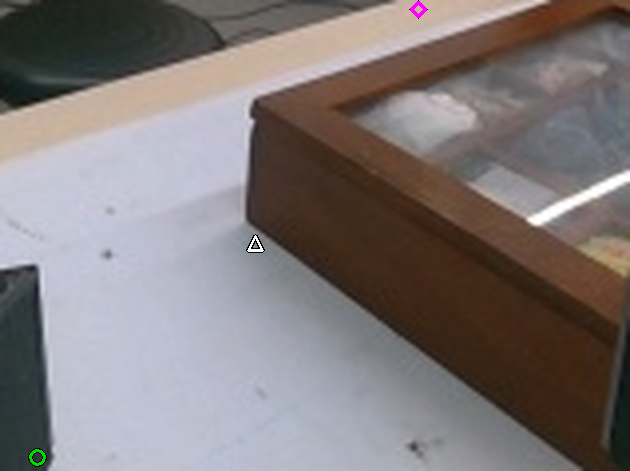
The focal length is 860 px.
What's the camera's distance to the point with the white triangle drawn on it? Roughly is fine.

About 379mm from the camera.

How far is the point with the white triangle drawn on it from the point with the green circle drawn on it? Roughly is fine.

It's about 282mm.

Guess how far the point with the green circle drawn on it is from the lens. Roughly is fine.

That's 98mm.

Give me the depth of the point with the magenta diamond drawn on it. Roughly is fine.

About 664mm from the camera.

